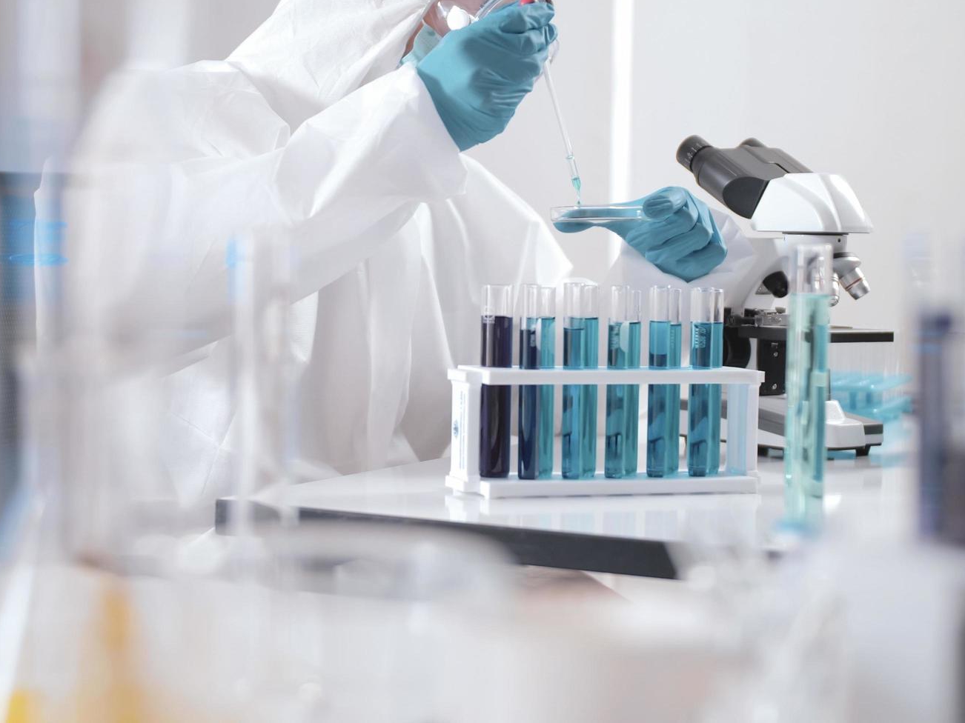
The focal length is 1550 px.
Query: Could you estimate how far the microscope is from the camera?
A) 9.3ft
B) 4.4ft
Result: B
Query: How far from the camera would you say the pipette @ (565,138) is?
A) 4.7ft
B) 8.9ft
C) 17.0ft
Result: A
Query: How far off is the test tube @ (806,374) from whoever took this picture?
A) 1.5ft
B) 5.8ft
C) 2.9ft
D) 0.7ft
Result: C
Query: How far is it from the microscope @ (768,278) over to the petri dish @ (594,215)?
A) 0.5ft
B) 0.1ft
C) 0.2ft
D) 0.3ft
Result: A
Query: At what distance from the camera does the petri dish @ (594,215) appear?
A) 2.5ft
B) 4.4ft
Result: B
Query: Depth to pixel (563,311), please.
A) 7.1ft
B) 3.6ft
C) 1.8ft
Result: B
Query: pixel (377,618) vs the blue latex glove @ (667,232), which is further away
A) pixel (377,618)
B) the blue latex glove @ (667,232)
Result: B
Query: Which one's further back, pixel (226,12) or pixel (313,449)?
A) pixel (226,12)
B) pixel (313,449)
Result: A
